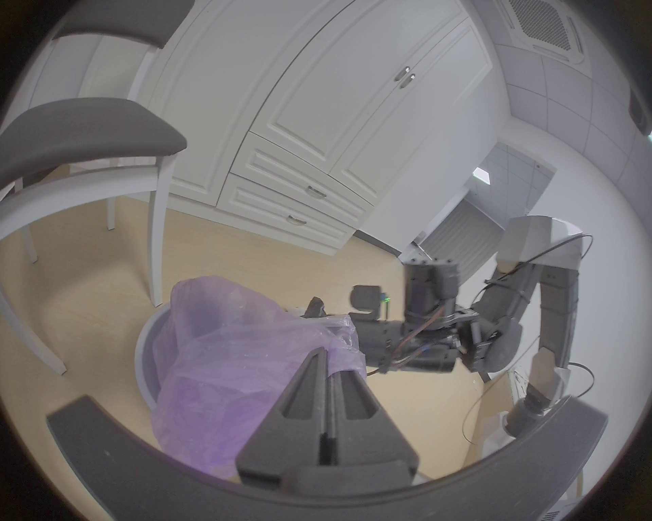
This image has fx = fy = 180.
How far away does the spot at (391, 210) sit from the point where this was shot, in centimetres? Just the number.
187.9
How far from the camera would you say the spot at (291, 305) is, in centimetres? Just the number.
68.7
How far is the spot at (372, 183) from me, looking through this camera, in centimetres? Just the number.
90.0
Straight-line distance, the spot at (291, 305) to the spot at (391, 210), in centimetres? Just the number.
166.4
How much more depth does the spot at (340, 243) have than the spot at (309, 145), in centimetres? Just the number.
50.0
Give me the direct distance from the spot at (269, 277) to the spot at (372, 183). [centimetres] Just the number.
72.4
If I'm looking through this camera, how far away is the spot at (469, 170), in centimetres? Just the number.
179.1
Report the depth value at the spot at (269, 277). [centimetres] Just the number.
72.6
